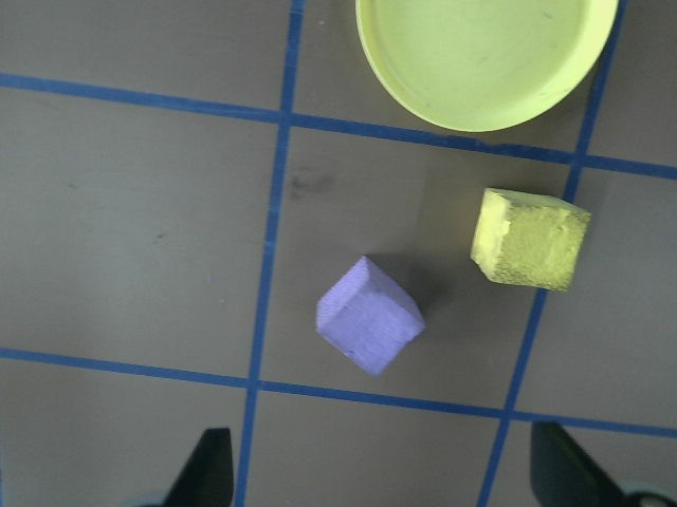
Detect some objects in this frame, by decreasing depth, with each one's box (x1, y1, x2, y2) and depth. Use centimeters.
yellow plate: [356, 0, 618, 132]; 37.2 cm
purple cube: [316, 257, 425, 376]; 37.0 cm
yellow cube: [471, 188, 590, 290]; 34.8 cm

